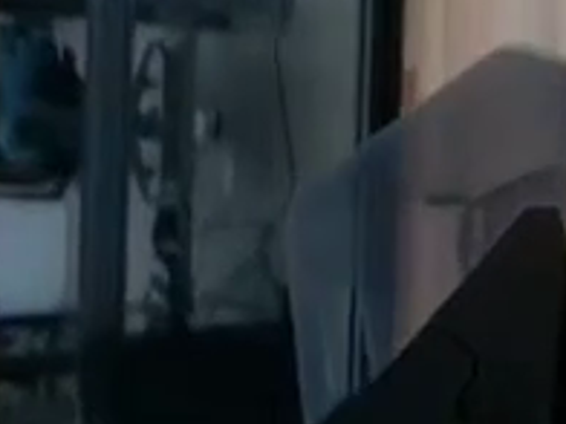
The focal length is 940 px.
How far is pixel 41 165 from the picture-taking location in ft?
9.657

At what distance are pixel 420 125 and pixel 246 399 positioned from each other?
2139mm

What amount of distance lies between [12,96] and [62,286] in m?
0.667

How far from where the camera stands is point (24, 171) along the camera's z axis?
293.5cm

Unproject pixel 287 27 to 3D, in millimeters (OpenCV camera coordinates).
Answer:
(16, -545, 2803)

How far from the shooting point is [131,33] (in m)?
2.807

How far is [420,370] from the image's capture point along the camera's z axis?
6.9cm

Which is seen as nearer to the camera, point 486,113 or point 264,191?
point 486,113

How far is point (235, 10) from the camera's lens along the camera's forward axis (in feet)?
9.976

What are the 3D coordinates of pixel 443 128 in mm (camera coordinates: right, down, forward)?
(56, -29, 328)

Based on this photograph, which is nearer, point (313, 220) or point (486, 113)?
point (486, 113)

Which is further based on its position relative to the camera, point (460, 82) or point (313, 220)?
point (313, 220)

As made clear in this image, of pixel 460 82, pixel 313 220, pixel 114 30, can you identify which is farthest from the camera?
pixel 114 30

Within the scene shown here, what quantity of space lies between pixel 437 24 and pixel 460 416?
0.414 m

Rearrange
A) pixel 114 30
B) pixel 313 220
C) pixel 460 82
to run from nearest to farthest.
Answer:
pixel 460 82, pixel 313 220, pixel 114 30

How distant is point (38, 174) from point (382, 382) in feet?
9.704

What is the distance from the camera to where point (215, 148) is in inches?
123.43

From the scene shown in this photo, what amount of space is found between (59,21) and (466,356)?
9.483ft

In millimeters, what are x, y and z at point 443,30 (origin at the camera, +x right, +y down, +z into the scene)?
(77, -89, 451)

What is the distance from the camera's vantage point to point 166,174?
10.179 ft

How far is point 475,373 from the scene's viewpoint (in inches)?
2.67

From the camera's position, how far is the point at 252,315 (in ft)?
9.518

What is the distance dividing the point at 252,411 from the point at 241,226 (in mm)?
779
